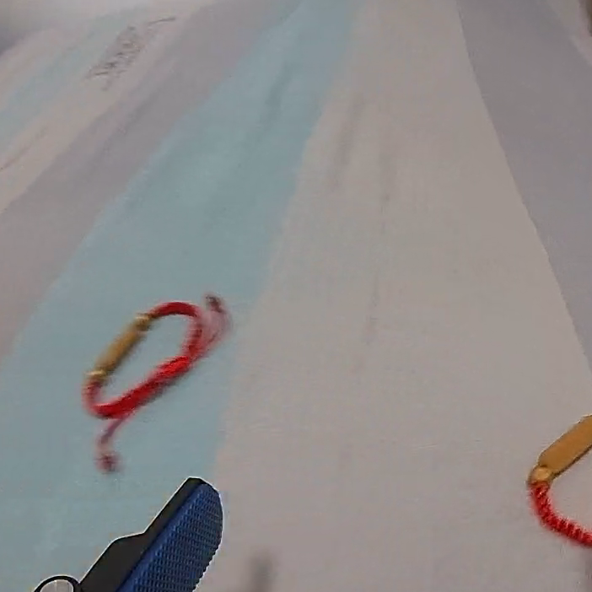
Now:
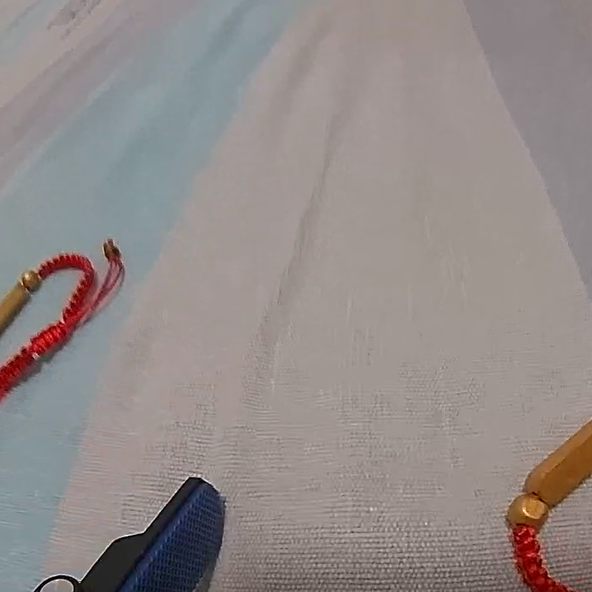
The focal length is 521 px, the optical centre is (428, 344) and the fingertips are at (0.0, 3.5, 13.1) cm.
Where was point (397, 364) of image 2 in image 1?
[449, 386]
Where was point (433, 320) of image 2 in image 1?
[472, 356]
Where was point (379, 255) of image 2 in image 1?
[430, 310]
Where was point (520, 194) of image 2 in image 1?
[530, 264]
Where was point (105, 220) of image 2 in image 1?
[199, 274]
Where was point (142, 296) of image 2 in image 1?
[248, 338]
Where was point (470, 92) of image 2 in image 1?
[488, 175]
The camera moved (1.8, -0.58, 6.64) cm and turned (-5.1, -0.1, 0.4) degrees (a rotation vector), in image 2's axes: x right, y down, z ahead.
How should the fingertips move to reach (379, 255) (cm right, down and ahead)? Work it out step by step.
Match in image 1: (430, 310)
Lens distortion: small
Corrected for the turn = (430, 310) rotated by (5.1, 0.1, -0.4) degrees = (431, 263)
Parallax in x = 431 - 379 = 52 px
Pixels from centre = 431 - 428 = 3 px
Depth = (focal length * move right - pixels from centre * move ahead) / parallax = (521 * 1.8 - 3 * 6.64) / 52 = (937.8 - 19.92) / 52 = 917.88 / 52 = 17.7 cm
Right of the camera = (x - centre x) * depth / focal length = (379 - 428) * 17.7 / 521 = -1.7 cm
Down from the camera = (y - centre y) * depth / focal length = (255 - 344) * 17.7 / 521 = -3.0 cm
Offset = (right, down, depth) - fingertips = (-1.7, -3.0, 17.7) - (0.0, 3.5, 13.1) = (-1.7, -6.5, 4.6) cm
Would the fingertips close on that exact spot? no
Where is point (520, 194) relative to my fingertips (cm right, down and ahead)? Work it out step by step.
Match in image 1: (530, 264)
Lens distortion: too large to triangulate
Estimated depth ≈ 19.1 cm
Right of the camera ≈ 3.5 cm
Down from the camera ≈ -5.7 cm
Offset = (right, down, depth) - fingertips = (3.5, -5.7, 19.1) - (0.0, 3.5, 13.1) = (3.5, -9.2, 6.0) cm
Would the fingertips close on that exact spot? no
